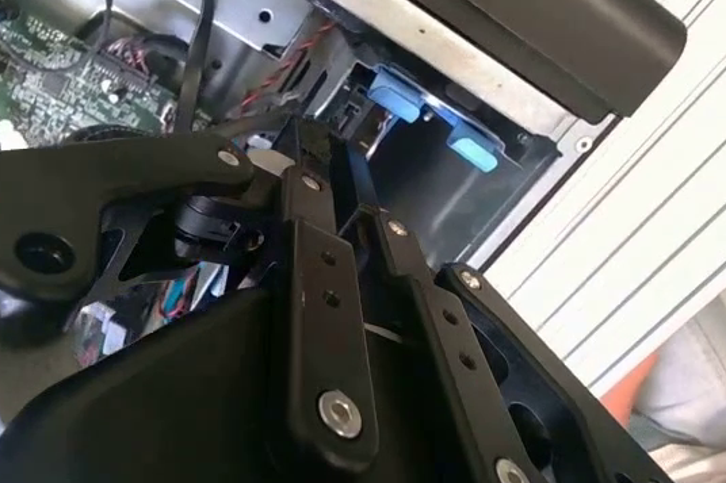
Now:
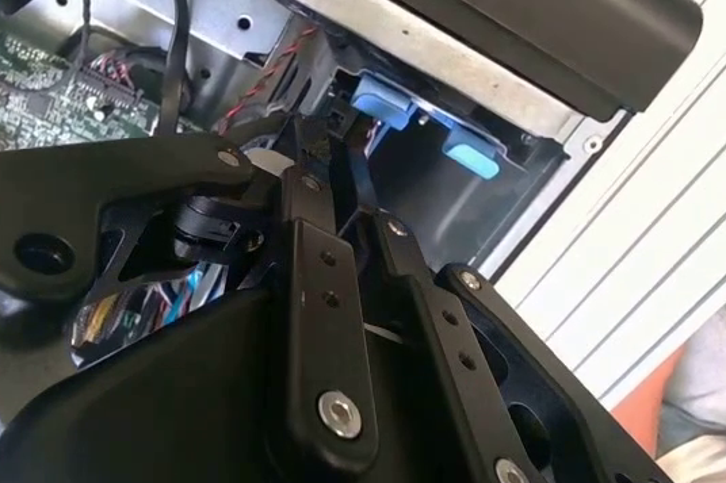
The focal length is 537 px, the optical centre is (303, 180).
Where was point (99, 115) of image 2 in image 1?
[113, 98]
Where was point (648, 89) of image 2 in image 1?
[634, 97]
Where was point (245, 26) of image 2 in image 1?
[266, 19]
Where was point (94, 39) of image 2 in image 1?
[113, 24]
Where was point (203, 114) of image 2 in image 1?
[212, 103]
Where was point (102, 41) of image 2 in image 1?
[119, 26]
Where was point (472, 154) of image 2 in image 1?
[473, 148]
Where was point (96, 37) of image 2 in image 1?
[115, 22]
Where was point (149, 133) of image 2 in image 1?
[160, 119]
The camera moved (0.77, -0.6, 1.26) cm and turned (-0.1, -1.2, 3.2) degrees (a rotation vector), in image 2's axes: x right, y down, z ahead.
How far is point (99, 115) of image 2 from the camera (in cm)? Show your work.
In image 1: (113, 98)
Lens distortion: small
With the camera's turn undone = (113, 98) rotated by (0.1, 1.2, -3.2) degrees = (121, 108)
Parallax in x = 121 - 99 = 22 px
Pixels from centre = 121 - 303 = -182 px
Depth = (focal length · move right - pixels from centre · move ahead) / parallax = (537 · 0.77 - (-182) · 1.26) / 22 = (413.49 - (-229.32)) / 22 = 642.81 / 22 = 29.2 cm
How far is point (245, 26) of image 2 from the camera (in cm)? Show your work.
In image 1: (266, 19)
Lens distortion: small
With the camera's turn undone = (266, 19) rotated by (0.1, 1.2, -3.2) degrees = (268, 20)
Parallax in x = 268 - 245 = 23 px
Pixels from centre = 268 - 303 = -35 px
Depth = (focal length · move right - pixels from centre · move ahead) / parallax = (537 · 0.77 - (-35) · 1.26) / 23 = (413.49 - (-44.1)) / 23 = 457.59 / 23 = 19.9 cm
